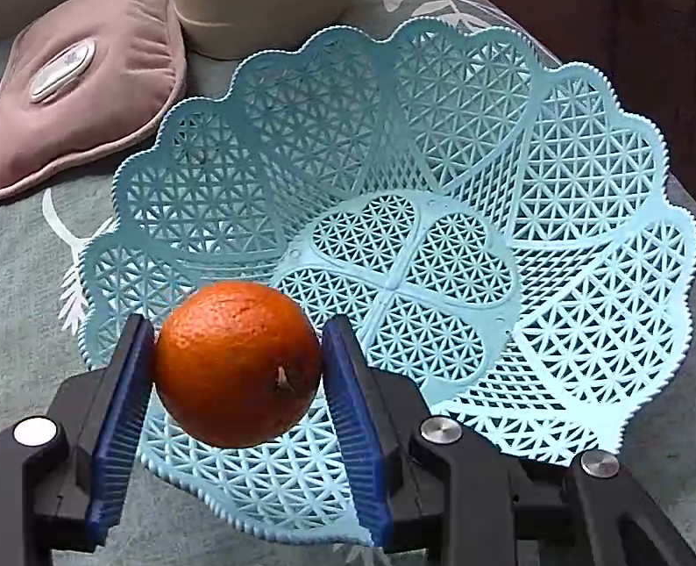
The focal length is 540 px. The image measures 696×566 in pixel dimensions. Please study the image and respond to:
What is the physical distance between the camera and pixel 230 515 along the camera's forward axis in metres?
0.128

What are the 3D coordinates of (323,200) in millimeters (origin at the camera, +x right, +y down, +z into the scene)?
(-11, -38, 249)

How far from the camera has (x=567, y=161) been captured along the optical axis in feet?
0.683

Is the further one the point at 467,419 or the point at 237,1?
the point at 237,1

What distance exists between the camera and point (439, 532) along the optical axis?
0.069 meters

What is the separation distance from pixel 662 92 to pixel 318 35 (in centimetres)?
79.1

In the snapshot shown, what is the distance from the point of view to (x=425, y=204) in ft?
0.783

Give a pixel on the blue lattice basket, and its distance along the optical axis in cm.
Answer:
[547,235], 21.2 cm

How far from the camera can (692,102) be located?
2.377ft

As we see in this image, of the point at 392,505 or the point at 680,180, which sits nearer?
the point at 392,505

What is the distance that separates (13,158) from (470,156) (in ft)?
0.872

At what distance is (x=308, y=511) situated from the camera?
0.468 feet

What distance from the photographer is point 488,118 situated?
0.755ft

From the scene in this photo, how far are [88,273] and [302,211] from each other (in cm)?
10.4

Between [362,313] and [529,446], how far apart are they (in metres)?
0.087

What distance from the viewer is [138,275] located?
197 mm

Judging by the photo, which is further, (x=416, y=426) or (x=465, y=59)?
(x=465, y=59)

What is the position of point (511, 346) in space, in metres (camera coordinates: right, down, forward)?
(0.063, 0.025, 0.198)
